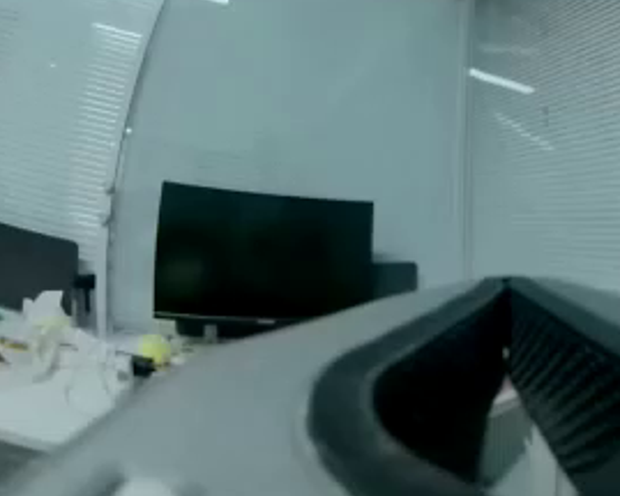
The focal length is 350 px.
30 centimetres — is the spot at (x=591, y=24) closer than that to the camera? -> No.
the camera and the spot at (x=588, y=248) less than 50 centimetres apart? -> No.
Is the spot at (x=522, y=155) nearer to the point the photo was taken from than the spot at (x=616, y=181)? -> No.
